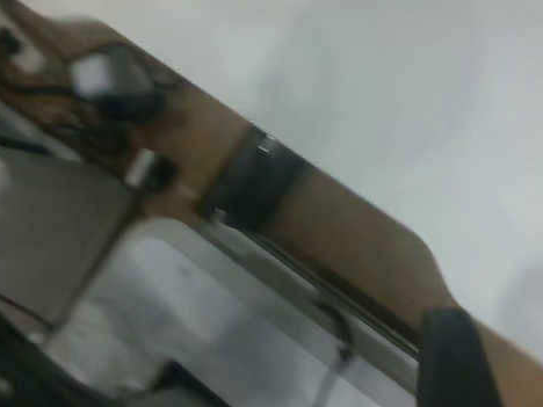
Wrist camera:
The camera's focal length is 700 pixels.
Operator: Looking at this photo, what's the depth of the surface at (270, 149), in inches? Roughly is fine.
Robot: About 20 inches.
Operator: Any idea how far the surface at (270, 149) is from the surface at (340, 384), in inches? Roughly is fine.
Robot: About 7 inches.
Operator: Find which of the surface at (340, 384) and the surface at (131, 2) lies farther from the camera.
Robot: The surface at (131, 2).
